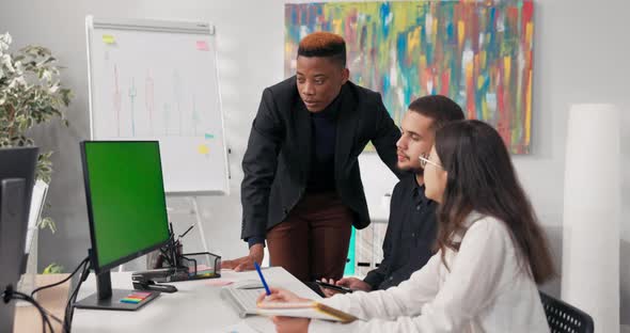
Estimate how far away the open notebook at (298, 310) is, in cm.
114.7
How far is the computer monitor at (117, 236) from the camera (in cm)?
149.2
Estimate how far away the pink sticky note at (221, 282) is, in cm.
169.5
